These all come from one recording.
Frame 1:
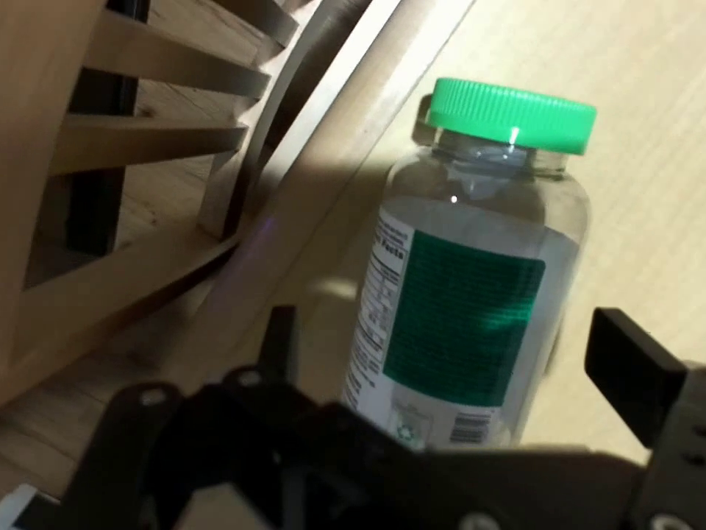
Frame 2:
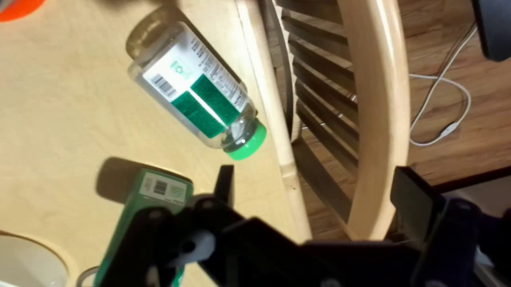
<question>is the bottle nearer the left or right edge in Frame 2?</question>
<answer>Left.</answer>
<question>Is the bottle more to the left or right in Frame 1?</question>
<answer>Right.</answer>
